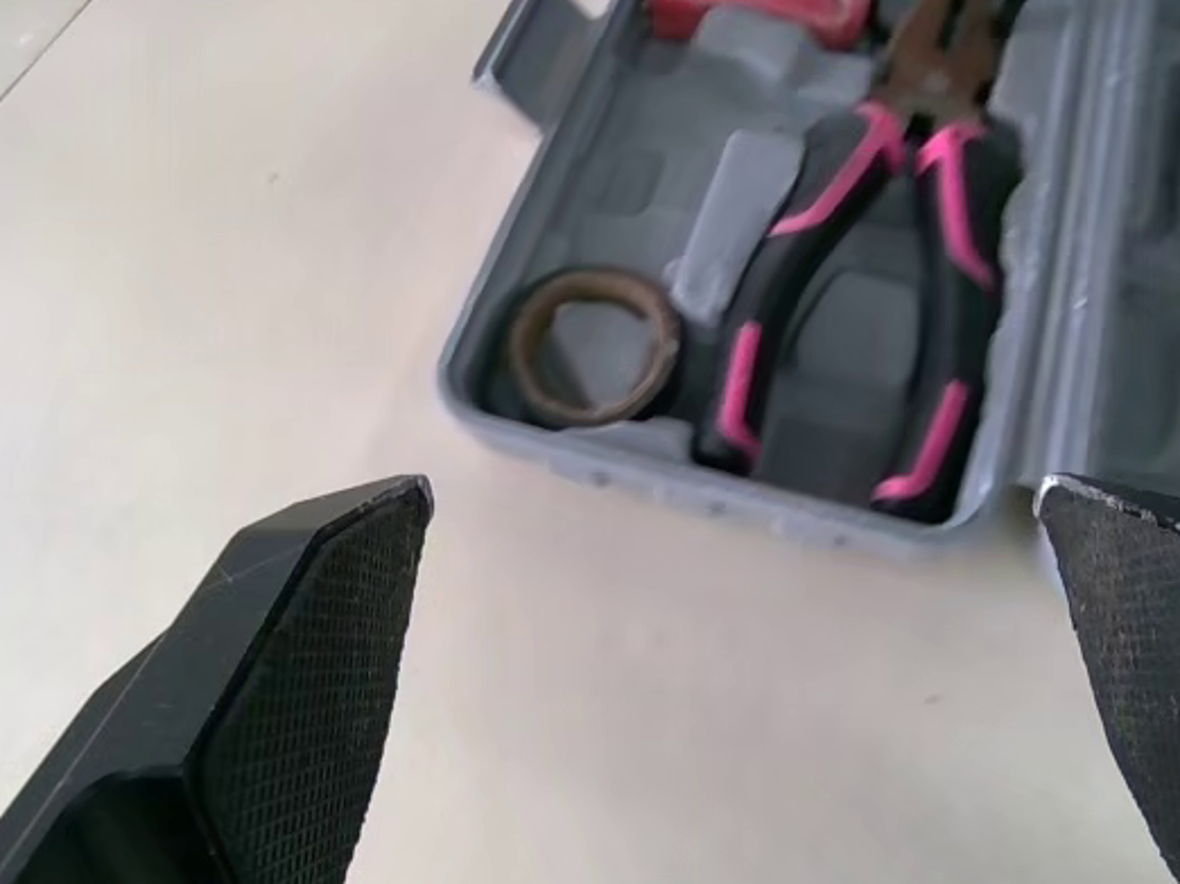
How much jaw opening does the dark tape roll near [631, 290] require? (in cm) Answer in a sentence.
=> To grasp the dark tape roll near [631, 290], the gripper must open about 4 cm.
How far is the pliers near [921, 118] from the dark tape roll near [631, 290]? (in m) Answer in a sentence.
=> Measured point to point, the pliers near [921, 118] and the dark tape roll near [631, 290] are 0.09 m apart.
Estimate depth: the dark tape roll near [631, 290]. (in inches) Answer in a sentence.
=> Looking through the camera, the dark tape roll near [631, 290] is about 8 in away.
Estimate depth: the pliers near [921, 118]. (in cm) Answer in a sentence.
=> The depth of the pliers near [921, 118] is 22 cm.
